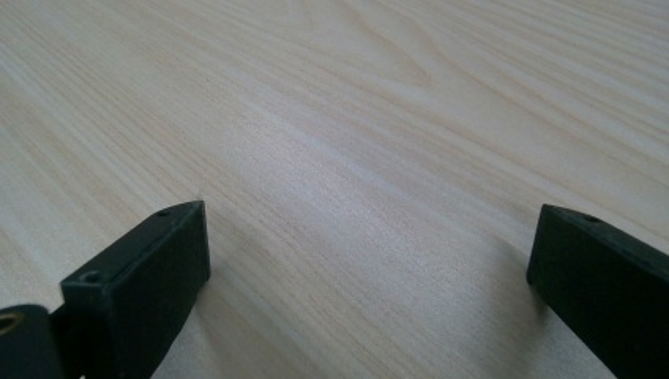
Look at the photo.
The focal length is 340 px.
The camera sees the point at 291,286 at a depth of 9.8cm.
The camera sees the point at 499,319 at a depth of 9.3cm.
The camera sees the point at 171,176 at a depth of 11.5cm.
The camera sees the point at 322,337 at a depth of 9.1cm.
